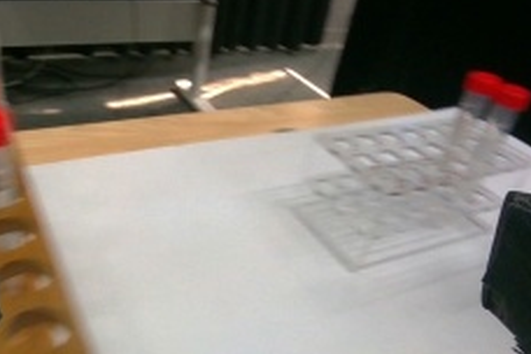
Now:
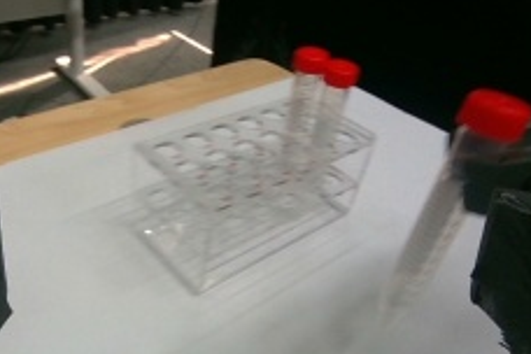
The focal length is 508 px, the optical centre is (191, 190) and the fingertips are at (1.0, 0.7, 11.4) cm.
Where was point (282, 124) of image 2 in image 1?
[444, 139]
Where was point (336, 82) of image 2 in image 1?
[507, 104]
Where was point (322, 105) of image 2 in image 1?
[487, 126]
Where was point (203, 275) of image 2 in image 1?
[363, 256]
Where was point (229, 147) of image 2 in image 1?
[397, 150]
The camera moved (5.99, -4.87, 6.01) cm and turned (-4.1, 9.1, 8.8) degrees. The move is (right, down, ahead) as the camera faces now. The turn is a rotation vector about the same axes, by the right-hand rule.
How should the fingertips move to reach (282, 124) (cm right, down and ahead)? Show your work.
Match in image 1: (444, 139)
Lens distortion: small
With the camera's turn undone = (444, 139) rotated by (4.1, -9.1, -8.8) degrees = (340, 76)
Parallax in x = 340 - 282 = 58 px
Pixels from centre = 340 - 191 = 149 px
Depth = (focal length × move right - pixels from centre × move ahead) / parallax = (508 × 5.99 - 149 × 6.01) / 58 = (3042.92 - 895.49) / 58 = 2147.43 / 58 = 37.0 cm
Right of the camera = (x - centre x) × depth / focal length = (282 - 191) × 37.0 / 508 = 6.6 cm
Down from the camera = (y - centre y) × depth / focal length = (124 - 190) × 37.0 / 508 = -4.8 cm
From the fingertips = (right, down, depth) - fingertips = (6.6, -4.8, 37.0) - (1.0, 0.7, 11.4) = (5.6, -5.5, 25.6) cm
Between the fingers? no
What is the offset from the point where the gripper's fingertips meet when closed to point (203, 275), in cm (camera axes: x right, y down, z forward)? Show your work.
Match in image 1: (363, 256)
Lens distortion: small
With the camera's turn undone = (363, 256) rotated by (4.1, -9.1, -8.8) degrees = (281, 198)
Parallax in x = 281 - 203 = 78 px
Pixels from centre = 281 - 191 = 90 px
Depth = (focal length × move right - pixels from centre × move ahead) / parallax = (508 × 5.99 - 90 × 6.01) / 78 = (3042.92 - 540.9) / 78 = 2502.02 / 78 = 32.1 cm
Right of the camera = (x - centre x) × depth / focal length = (203 - 191) × 32.1 / 508 = 0.8 cm
Down from the camera = (y - centre y) × depth / focal length = (275 - 190) × 32.1 / 508 = 5.4 cm
From the fingertips = (right, down, depth) - fingertips = (0.8, 5.4, 32.1) - (1.0, 0.7, 11.4) = (-0.2, 4.7, 20.7) cm
Between the fingers? no
